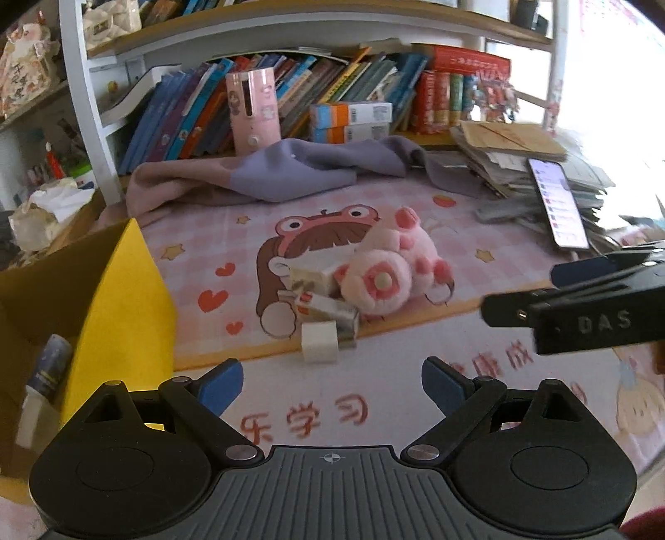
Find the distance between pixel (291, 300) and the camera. 11.9 inches
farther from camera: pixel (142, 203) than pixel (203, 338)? yes
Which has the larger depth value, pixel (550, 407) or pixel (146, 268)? pixel (146, 268)
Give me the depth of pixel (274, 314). 11.4 inches
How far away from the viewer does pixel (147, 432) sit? 2.3 inches
